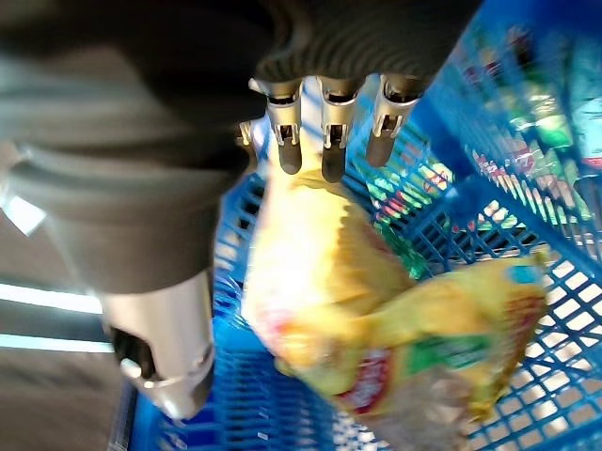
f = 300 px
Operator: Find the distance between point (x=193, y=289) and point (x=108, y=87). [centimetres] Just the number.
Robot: 6.5
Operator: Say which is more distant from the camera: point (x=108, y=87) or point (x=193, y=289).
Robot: point (x=193, y=289)
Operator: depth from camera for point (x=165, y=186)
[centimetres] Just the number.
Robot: 5.9
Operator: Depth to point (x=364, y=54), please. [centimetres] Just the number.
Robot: 6.7
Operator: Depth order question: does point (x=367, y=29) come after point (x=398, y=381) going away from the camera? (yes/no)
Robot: No.
